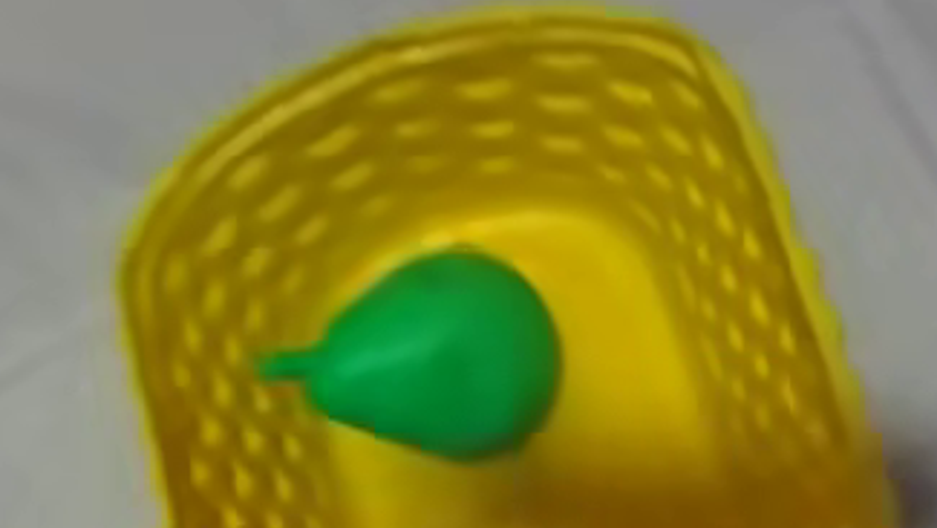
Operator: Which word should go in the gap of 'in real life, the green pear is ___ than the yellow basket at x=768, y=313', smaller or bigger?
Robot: Smaller.
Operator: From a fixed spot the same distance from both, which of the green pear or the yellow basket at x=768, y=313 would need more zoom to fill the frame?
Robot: The green pear.
